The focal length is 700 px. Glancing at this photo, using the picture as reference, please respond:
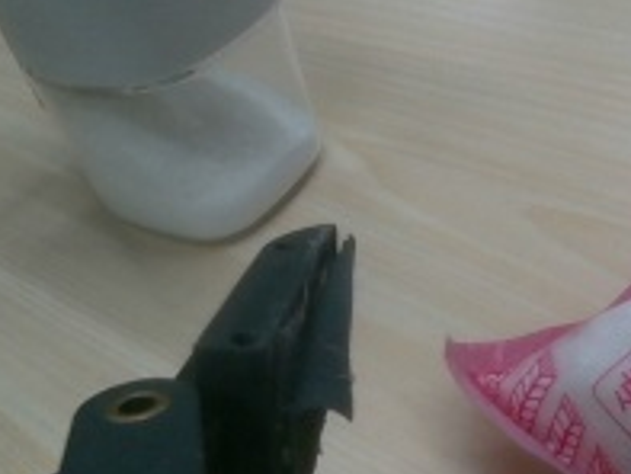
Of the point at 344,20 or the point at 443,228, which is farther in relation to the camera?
the point at 344,20

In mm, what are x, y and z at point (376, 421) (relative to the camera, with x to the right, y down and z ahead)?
(17, 50, 189)

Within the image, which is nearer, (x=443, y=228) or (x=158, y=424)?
(x=158, y=424)

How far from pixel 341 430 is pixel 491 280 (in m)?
0.066

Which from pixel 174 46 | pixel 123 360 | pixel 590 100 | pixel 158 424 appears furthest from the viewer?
pixel 590 100

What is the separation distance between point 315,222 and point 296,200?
0.016 meters

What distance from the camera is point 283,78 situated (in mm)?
244

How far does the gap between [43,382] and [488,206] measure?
0.153 meters

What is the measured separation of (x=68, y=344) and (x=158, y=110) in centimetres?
8.2

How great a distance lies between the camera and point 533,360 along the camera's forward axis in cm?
16.1

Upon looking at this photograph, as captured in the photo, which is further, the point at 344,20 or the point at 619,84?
the point at 344,20

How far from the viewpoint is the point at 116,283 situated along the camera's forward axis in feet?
0.843

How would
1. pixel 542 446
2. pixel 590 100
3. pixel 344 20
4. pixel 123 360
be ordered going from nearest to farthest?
pixel 542 446
pixel 123 360
pixel 590 100
pixel 344 20

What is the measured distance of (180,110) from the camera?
223mm

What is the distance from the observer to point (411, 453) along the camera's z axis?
7.08 inches

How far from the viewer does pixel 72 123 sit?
0.774ft

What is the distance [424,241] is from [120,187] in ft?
0.343

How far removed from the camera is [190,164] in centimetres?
23.7

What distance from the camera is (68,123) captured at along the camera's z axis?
23.8cm

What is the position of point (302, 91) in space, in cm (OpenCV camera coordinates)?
(-0.4, -5.4, 26.2)

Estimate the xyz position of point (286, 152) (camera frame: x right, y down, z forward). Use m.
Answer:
(-0.009, -0.030, 0.254)

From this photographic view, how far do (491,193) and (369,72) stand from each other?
10.6 centimetres

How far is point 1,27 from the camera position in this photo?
0.735ft
